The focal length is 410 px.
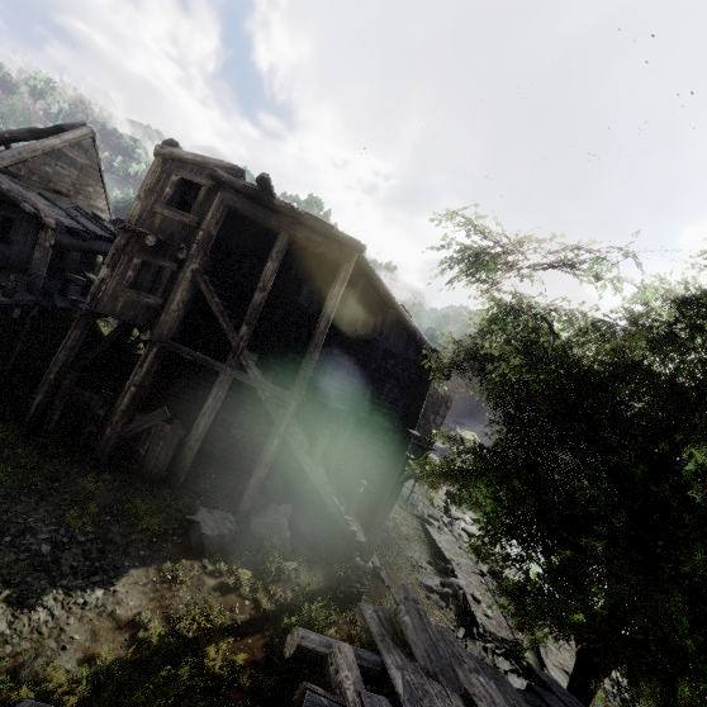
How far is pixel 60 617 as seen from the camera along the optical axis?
8.36m

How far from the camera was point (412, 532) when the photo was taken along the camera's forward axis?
1999 cm

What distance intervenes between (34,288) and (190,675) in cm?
1206

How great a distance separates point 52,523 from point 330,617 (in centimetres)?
762

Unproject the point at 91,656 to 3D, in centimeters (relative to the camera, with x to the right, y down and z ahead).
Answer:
(-517, 598, 806)

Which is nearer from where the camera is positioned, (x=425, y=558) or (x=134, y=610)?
(x=134, y=610)

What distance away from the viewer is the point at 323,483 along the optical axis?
13.9 meters

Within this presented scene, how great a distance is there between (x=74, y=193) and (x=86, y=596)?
1581cm

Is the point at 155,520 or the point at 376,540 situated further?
the point at 376,540

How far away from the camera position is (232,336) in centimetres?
1297

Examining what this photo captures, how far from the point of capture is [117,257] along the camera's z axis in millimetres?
12187

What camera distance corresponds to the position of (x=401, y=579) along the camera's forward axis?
51.3 feet

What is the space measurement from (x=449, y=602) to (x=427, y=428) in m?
12.8

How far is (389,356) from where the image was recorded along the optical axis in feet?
53.5

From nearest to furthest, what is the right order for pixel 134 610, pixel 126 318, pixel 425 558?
pixel 134 610 → pixel 126 318 → pixel 425 558

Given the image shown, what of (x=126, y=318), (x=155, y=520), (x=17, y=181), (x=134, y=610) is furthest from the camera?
(x=17, y=181)

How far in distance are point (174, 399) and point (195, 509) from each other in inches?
165

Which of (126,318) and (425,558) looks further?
(425,558)

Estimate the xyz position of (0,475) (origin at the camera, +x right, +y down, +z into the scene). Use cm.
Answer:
(-916, 316, 1041)

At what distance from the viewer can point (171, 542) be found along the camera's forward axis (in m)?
11.2

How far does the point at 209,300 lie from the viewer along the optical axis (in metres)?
12.8

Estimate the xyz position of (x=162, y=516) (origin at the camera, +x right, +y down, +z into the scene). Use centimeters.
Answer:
(-559, 475, 1187)

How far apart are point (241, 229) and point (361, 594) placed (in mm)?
12915
